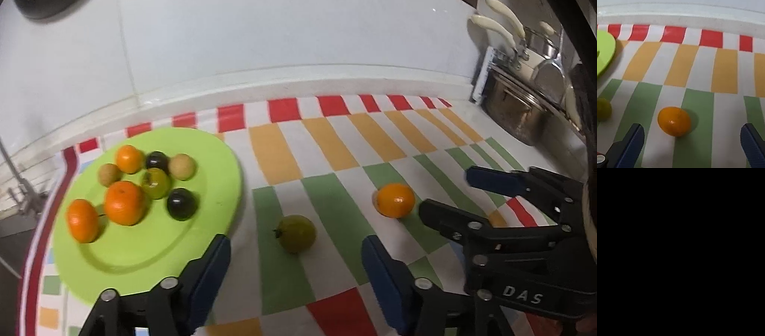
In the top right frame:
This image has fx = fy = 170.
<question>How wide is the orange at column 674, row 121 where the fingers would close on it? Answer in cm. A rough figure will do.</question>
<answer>4</answer>
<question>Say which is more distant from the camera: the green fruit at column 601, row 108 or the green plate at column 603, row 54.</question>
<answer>green plate</answer>
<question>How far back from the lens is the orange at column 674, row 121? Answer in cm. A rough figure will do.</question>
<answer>16</answer>
